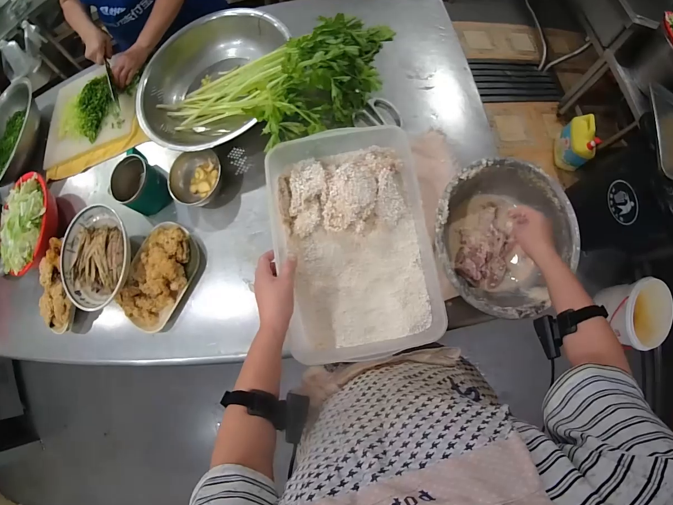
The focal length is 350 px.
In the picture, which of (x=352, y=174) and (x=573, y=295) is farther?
(x=352, y=174)

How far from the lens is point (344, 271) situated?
24.23 inches

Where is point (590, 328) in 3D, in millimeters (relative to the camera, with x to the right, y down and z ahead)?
(338, 113, 366)

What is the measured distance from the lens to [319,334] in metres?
0.592

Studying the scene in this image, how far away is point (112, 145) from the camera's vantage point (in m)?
0.690

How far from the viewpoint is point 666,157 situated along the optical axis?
2.409ft

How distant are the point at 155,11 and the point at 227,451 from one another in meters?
0.941

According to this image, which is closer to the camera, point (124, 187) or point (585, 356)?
point (585, 356)

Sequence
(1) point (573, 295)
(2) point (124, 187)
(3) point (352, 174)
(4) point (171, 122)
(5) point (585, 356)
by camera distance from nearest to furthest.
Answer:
(5) point (585, 356) → (1) point (573, 295) → (3) point (352, 174) → (2) point (124, 187) → (4) point (171, 122)

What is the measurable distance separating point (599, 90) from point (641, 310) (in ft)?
4.000

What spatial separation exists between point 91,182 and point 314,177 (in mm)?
596

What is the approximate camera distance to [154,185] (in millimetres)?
629

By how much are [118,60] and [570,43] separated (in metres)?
2.429

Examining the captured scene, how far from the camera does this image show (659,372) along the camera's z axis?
3.518ft

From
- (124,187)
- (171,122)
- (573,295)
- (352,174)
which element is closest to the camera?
(573,295)

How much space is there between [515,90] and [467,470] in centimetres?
179.7

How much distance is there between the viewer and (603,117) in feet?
4.570

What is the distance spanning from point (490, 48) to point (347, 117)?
1480 millimetres

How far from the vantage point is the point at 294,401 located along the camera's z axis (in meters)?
0.435

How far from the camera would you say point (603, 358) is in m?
0.330

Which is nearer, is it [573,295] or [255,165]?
[573,295]

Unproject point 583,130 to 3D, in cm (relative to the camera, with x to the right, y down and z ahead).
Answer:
(106.4, -52.6, 114.1)

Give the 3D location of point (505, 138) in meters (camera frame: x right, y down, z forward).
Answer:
(0.798, -0.543, 1.437)
